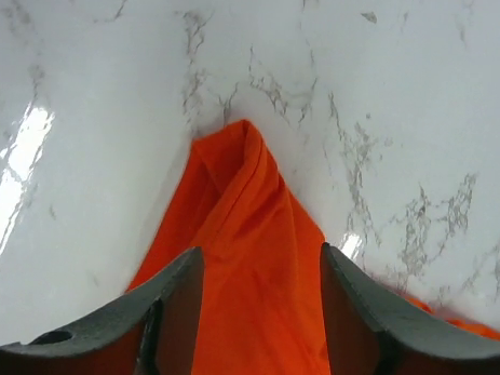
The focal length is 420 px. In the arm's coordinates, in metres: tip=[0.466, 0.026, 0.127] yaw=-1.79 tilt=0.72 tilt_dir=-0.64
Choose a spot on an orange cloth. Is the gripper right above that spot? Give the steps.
Orange cloth: pixel (247, 322)
Going straight down, the gripper lands at: (198, 196)
Offset right in the image ≈ 0.031 m
Offset up in the image ≈ -0.087 m
Image right, in the arm's axes = (cos(yaw), sin(yaw)) = (cos(-1.79), sin(-1.79)) = (-0.217, -0.976)
Image up, in the arm's axes = (-sin(yaw), cos(yaw)) = (0.976, -0.217)
Move = offset right · image right + offset up · image up = 0.031 · (-0.217, -0.976) + (-0.087) · (0.976, -0.217) = (-0.092, -0.011) m
Target = tip + move = (0.466, 0.026) + (-0.092, -0.011) = (0.374, 0.015) m
Length of the move = √((-0.092)² + (-0.011)²) = 0.093 m
Lined up (within 0.02 m)? 0.093 ≥ 0.02, so no
